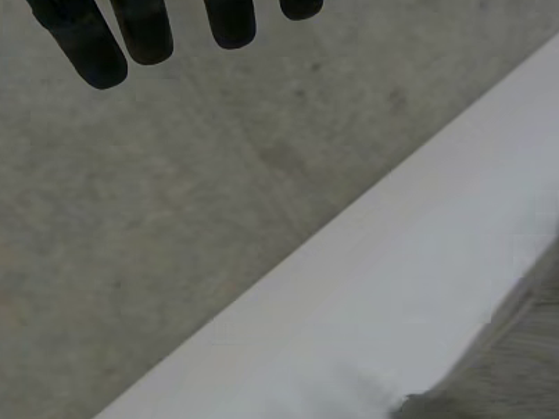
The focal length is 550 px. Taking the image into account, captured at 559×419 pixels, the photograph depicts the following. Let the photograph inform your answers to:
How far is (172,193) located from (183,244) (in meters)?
0.06

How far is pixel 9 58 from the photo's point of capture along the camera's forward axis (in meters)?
0.57

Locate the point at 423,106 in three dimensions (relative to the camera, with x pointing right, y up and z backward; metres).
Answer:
(0.198, 0.142, -0.739)

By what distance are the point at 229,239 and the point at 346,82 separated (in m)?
0.25

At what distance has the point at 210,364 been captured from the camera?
0.56 meters

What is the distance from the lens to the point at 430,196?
1.882 ft

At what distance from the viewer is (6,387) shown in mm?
584

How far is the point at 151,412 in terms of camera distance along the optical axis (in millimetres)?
539

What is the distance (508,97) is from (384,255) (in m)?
0.32

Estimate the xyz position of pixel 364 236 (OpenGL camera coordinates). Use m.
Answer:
(0.092, -0.029, -0.589)

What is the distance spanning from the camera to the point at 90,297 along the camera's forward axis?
1.993 ft

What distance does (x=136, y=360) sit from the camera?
626 mm

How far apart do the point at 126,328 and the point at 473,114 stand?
0.52 meters

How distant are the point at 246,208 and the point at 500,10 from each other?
1.565 ft

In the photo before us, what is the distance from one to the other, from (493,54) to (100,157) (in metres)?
0.56

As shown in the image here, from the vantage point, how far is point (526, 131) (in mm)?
568

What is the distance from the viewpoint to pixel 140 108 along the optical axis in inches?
24.28

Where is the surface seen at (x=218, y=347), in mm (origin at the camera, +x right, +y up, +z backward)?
(-64, -146, -581)
